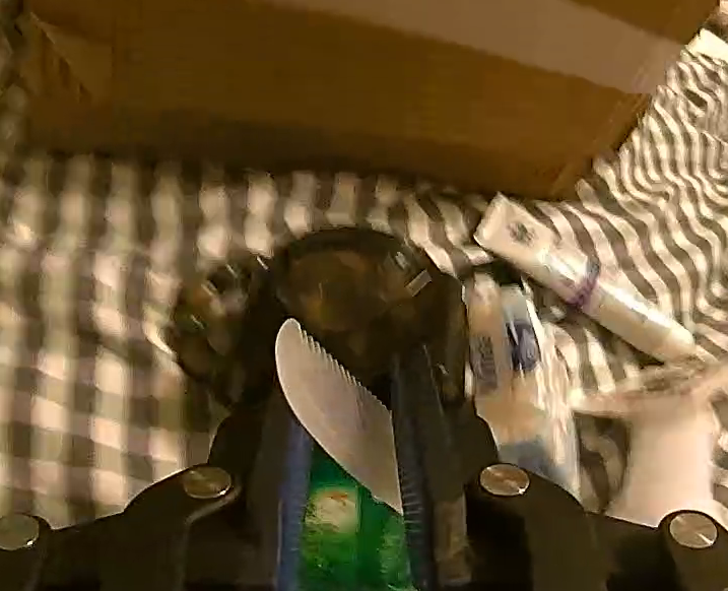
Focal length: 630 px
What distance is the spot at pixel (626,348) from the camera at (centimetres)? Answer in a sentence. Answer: The z-distance from the camera to the spot at pixel (626,348) is 27.3 cm.
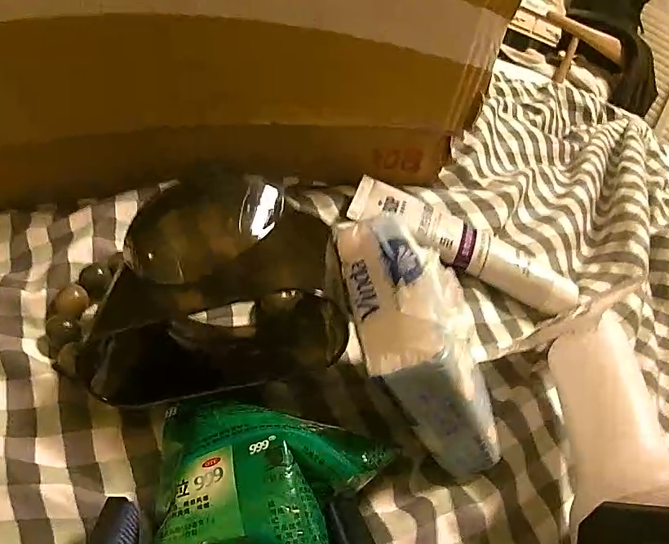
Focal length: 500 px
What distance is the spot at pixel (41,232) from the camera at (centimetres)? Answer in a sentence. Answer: The z-distance from the camera to the spot at pixel (41,232) is 17.5 cm.
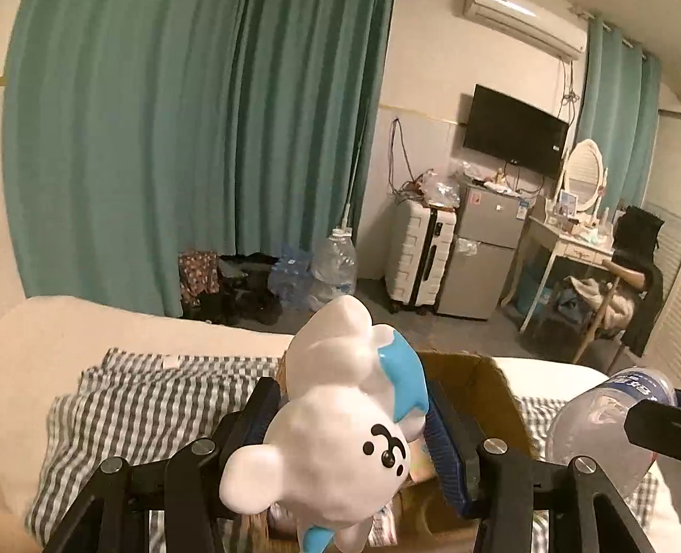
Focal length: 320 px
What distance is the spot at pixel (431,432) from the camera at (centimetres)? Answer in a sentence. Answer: The z-distance from the camera to the spot at pixel (431,432) is 9.0 cm.
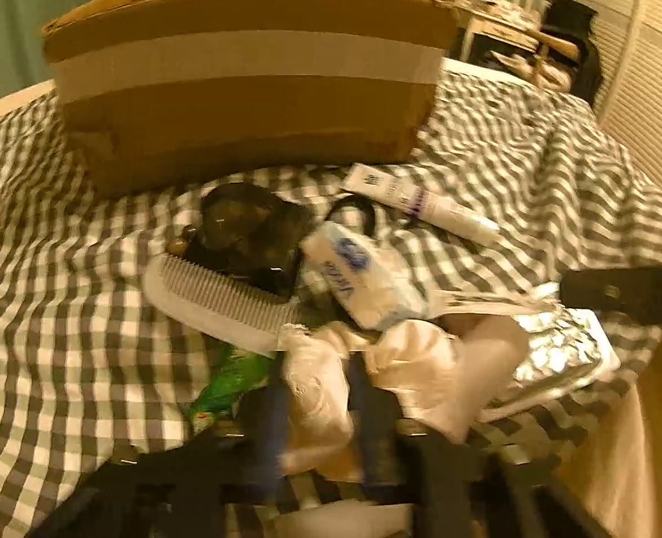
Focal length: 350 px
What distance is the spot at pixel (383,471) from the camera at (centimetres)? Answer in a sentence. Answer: The z-distance from the camera to the spot at pixel (383,471) is 6.6 cm.
